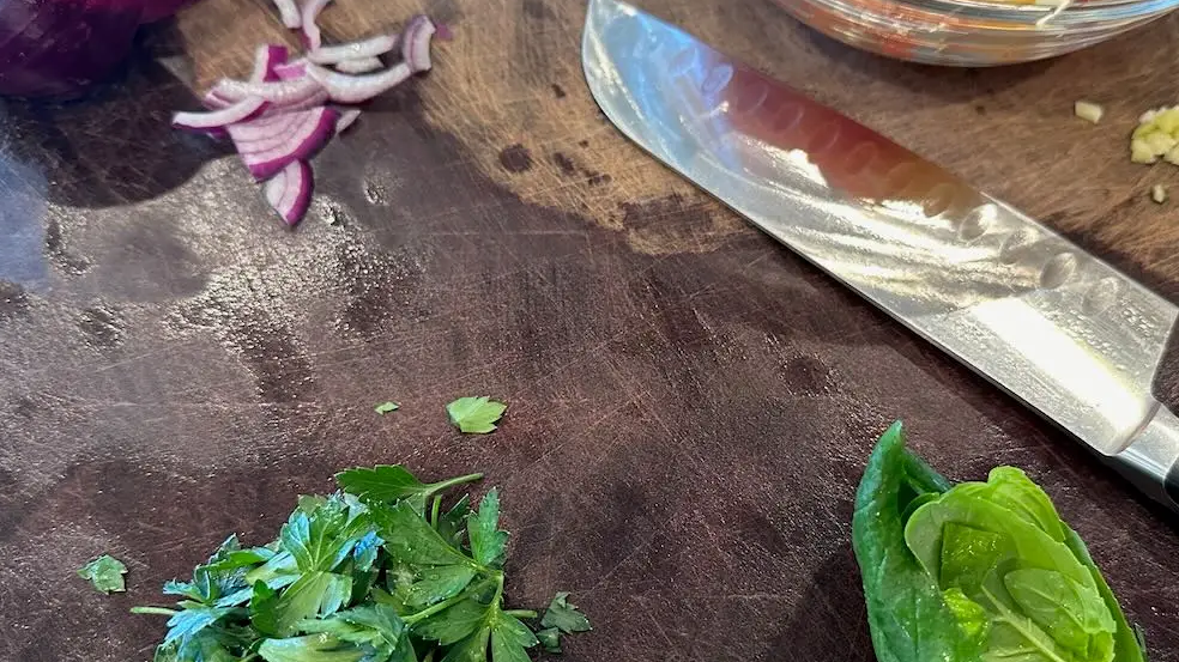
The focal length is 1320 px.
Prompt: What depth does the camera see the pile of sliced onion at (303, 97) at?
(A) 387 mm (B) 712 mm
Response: (A)

